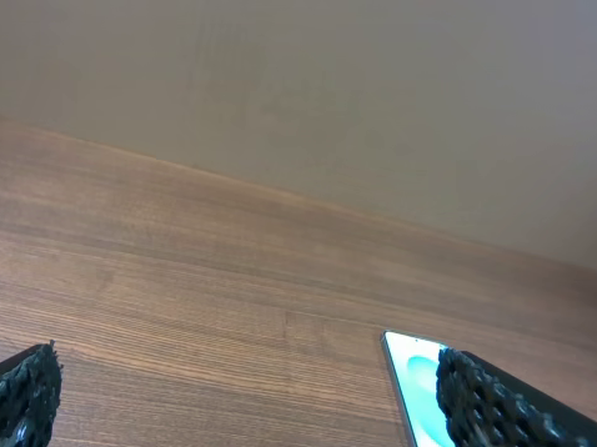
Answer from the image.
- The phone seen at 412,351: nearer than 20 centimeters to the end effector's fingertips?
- no
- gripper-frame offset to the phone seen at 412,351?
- 14.7 centimeters right, 20.2 centimeters down, 21.9 centimeters forward
